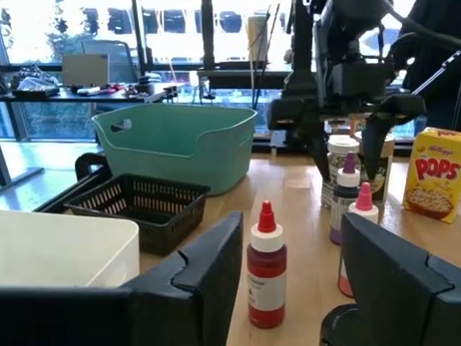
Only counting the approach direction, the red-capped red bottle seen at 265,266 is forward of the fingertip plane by thirteen centimetres.
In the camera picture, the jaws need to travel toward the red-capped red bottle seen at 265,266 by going down.
